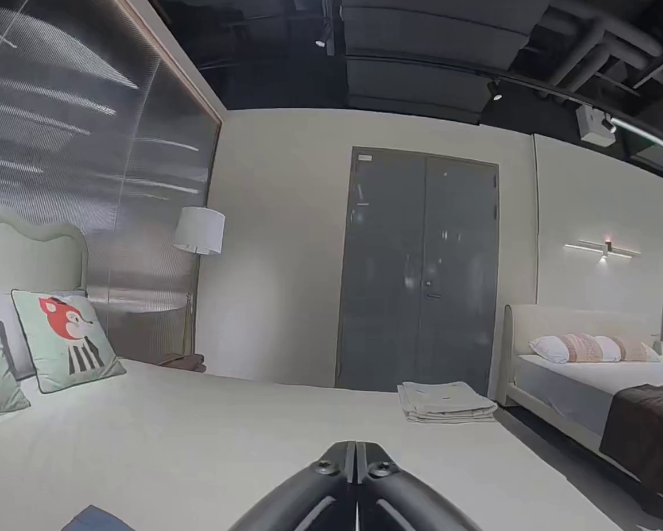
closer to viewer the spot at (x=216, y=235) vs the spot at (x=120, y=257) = the spot at (x=120, y=257)
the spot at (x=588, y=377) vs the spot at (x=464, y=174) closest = the spot at (x=588, y=377)
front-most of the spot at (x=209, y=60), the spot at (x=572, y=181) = the spot at (x=572, y=181)
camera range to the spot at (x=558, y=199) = 2.8 metres
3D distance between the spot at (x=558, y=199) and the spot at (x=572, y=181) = 0.3 metres
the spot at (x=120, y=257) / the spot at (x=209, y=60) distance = 2.8 metres
